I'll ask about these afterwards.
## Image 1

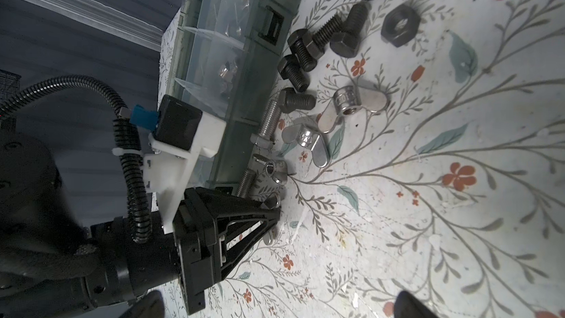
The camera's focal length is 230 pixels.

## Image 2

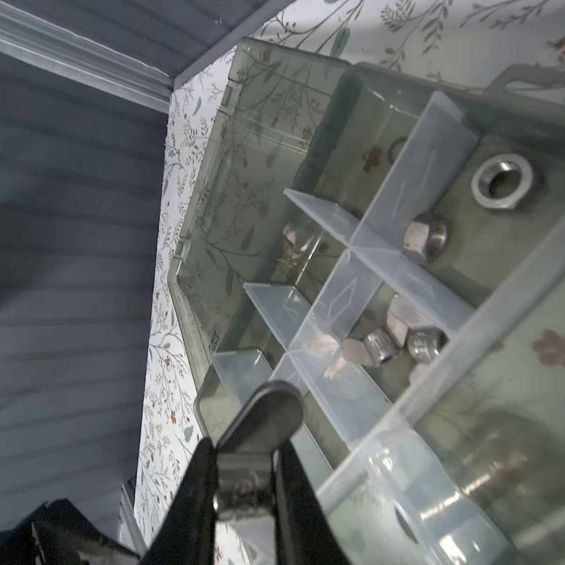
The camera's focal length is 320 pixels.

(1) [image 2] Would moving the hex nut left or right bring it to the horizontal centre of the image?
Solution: left
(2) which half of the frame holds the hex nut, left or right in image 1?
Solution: right
